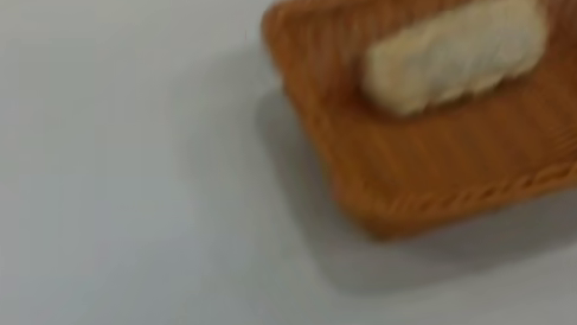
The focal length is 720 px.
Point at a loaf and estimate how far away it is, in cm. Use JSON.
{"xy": [455, 55], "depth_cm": 52.1}
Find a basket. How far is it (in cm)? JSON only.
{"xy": [545, 133], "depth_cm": 53.3}
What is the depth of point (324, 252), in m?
0.51
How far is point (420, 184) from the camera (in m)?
0.52
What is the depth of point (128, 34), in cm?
62.2
